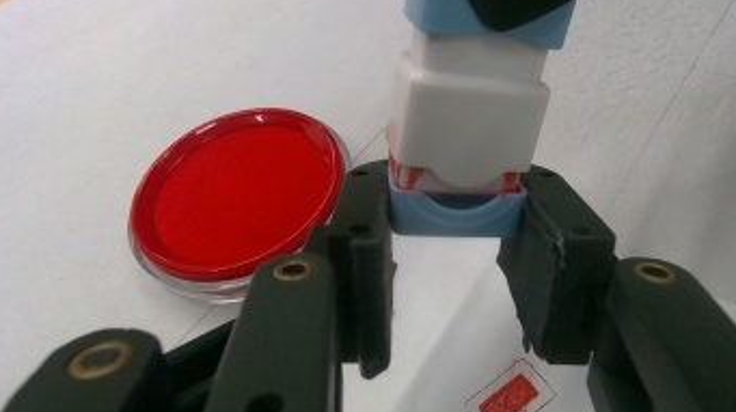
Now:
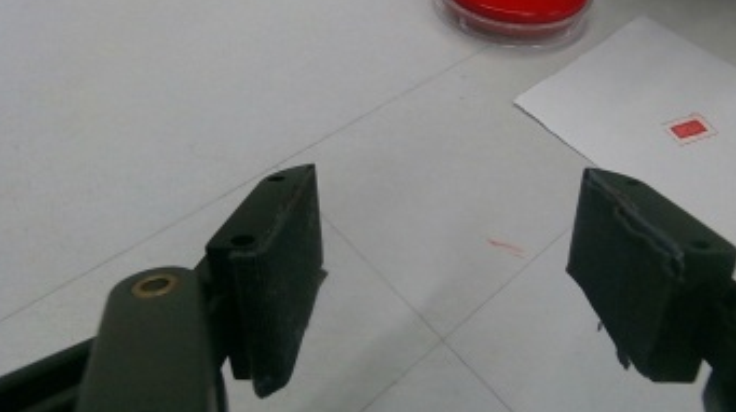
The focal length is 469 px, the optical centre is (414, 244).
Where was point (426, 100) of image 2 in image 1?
out of view
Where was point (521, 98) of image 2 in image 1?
hidden
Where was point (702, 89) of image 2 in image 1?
hidden
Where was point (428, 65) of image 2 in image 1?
hidden
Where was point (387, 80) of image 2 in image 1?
out of view
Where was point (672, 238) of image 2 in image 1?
on the gripper
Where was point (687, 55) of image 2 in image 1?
hidden
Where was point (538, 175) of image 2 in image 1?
out of view
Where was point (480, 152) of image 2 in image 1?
out of view
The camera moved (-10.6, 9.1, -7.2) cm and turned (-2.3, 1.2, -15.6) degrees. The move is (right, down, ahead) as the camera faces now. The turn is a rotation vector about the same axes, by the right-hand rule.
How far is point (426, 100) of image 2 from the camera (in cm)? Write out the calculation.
Match in image 1: out of view, so can't triangulate
Estimated depth ≈ 20.0 cm
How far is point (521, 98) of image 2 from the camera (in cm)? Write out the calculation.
Match in image 1: hidden, so can't triangulate
Estimated depth ≈ 20.3 cm
